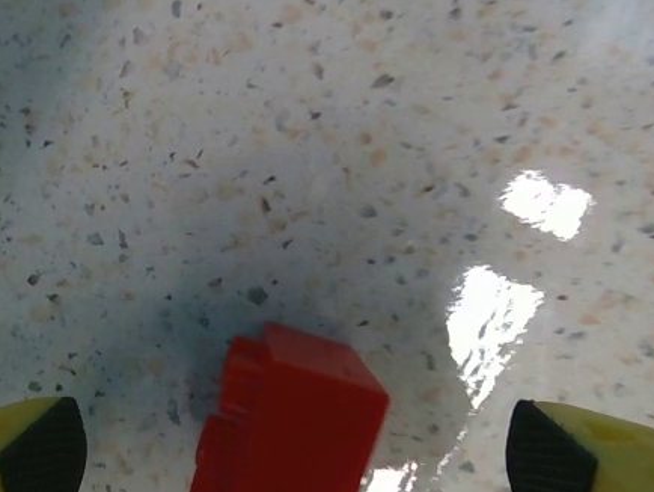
What is the distance between the camera and the point at <641, 308>?
Answer:
The depth of the point at <641, 308> is 0.131 meters.
For this image, determine the depth of the point at <573, 281>.
Answer:
The range from the camera to the point at <573, 281> is 0.128 meters.
Could you estimate how far the point at <306, 89> is from the camera?
Answer:
The photo places the point at <306, 89> at a depth of 0.116 meters.
So how far is the point at <133, 254> from the point at <67, 267>?
Answer:
The real-world distance between the point at <133, 254> and the point at <67, 267> is approximately 0.013 meters.
